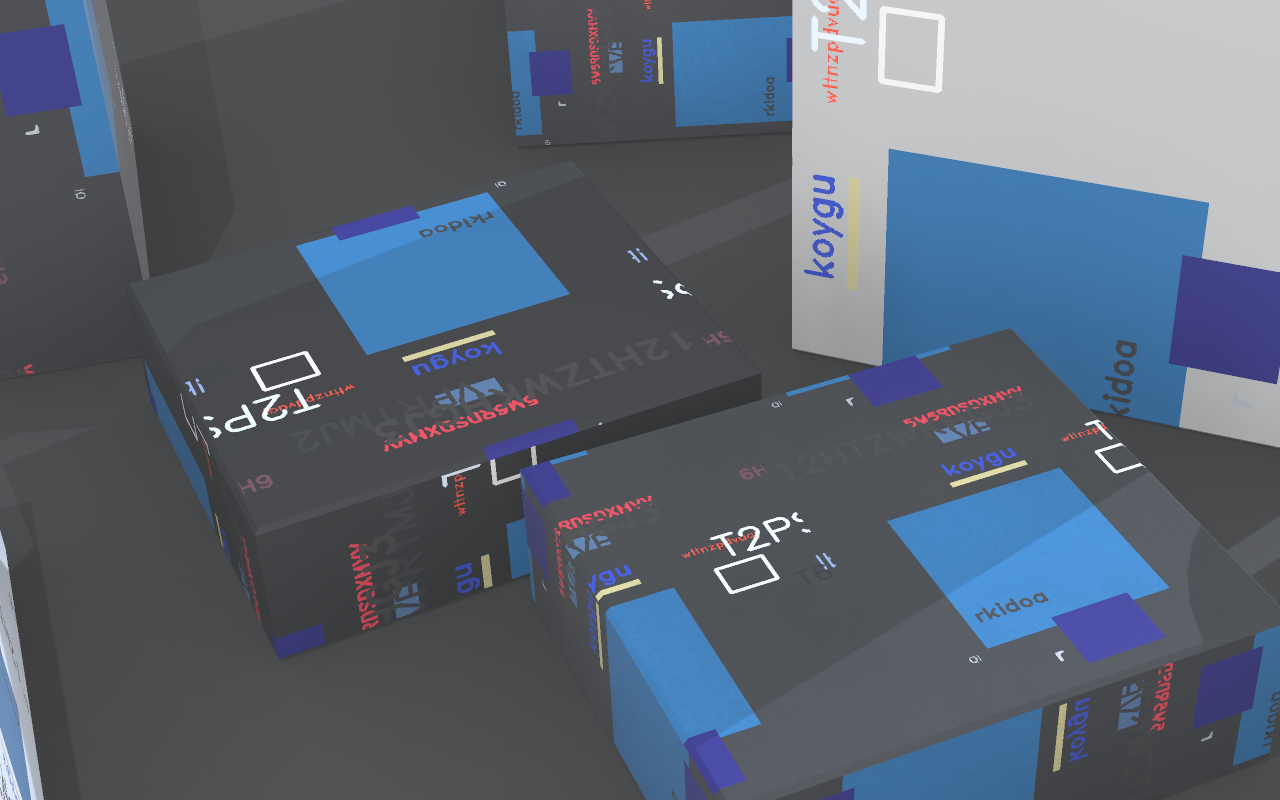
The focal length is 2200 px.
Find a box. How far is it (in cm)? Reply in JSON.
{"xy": [416, 390], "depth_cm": 34.6}
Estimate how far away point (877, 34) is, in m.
0.350
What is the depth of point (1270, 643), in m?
0.297
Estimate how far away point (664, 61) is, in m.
0.444
